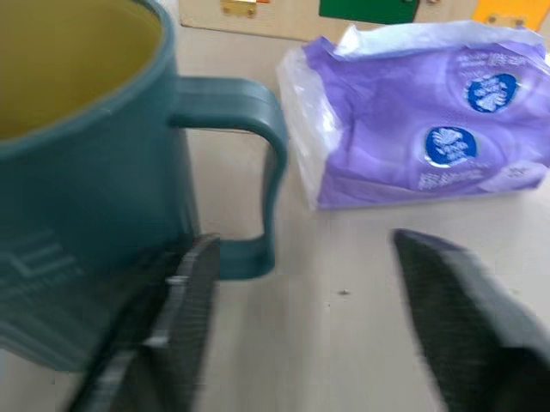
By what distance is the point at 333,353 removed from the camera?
11.7 centimetres

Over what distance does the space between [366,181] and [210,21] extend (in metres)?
0.20

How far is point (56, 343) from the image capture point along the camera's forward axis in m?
0.09

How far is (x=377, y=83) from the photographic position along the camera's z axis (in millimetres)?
153

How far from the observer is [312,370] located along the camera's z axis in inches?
4.45

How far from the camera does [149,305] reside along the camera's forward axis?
0.07 metres

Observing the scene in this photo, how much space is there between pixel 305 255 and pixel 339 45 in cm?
9.8

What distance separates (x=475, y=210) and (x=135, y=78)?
0.528 feet

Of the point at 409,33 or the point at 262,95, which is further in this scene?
the point at 409,33

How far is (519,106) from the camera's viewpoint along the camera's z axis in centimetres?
14.9

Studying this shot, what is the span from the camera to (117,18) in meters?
0.09

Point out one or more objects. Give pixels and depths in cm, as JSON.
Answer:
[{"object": "loop handle", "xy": [248, 163], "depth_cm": 17.3}]

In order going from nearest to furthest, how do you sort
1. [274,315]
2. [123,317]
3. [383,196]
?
[123,317], [274,315], [383,196]

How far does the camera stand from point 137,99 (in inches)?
2.37

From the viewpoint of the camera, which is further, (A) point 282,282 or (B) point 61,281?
(A) point 282,282

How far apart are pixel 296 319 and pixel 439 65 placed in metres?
0.13

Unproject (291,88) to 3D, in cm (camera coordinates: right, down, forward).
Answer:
(1.0, -5.7, 16.4)

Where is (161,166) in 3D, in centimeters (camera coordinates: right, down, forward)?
(-2.4, -0.9, 7.3)
